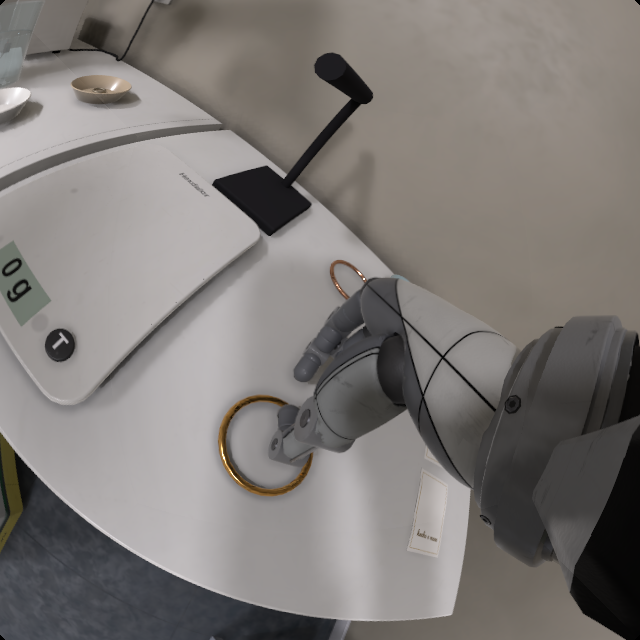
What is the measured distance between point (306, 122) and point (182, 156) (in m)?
0.201

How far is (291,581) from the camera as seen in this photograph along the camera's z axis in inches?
4.44

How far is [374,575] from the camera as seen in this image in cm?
14.3

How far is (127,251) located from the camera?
14.2 centimetres

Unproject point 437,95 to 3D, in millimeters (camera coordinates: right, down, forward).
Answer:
(163, -311, 258)

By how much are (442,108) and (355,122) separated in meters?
0.130

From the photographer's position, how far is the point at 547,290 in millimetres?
360

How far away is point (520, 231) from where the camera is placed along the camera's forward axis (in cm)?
32.9

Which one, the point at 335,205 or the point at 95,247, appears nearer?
the point at 95,247

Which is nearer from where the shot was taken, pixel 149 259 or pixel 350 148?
pixel 149 259

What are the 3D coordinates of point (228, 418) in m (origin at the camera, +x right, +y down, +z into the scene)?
(-0.055, 0.059, 0.150)

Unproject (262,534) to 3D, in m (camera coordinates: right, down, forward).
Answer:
(-0.035, 0.129, 0.124)

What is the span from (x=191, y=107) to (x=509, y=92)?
498 mm

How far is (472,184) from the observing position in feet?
1.049

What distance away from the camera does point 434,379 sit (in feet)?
0.211

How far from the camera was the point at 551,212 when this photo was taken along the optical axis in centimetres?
28.8

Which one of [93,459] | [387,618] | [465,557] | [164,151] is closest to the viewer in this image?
[93,459]

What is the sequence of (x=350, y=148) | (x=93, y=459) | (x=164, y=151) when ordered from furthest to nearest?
(x=350, y=148)
(x=164, y=151)
(x=93, y=459)

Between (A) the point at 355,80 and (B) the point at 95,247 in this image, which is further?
(A) the point at 355,80

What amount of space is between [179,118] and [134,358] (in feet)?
1.220

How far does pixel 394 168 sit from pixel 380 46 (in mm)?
198

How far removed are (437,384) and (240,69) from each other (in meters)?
0.518

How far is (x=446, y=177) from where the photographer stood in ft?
1.079
